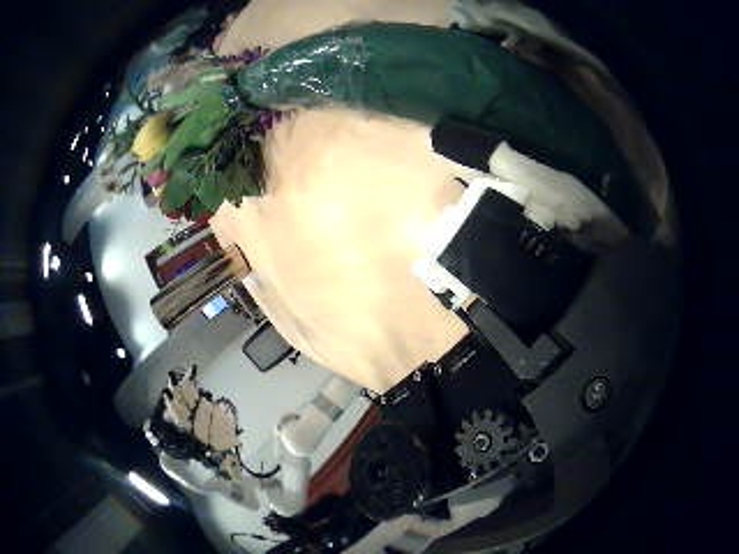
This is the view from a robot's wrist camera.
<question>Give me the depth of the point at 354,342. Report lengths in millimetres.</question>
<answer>About 258 mm.</answer>
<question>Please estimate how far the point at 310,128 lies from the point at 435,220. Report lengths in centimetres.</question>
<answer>My estimate is 11.2 cm.</answer>
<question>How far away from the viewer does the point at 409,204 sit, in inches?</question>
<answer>Depth: 3.8 in.</answer>
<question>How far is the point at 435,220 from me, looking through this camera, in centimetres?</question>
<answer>I'd estimate 9.4 cm.</answer>
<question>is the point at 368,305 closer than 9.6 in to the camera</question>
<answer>yes</answer>
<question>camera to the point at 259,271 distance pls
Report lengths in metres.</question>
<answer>The point at 259,271 sits about 0.375 m away.</answer>
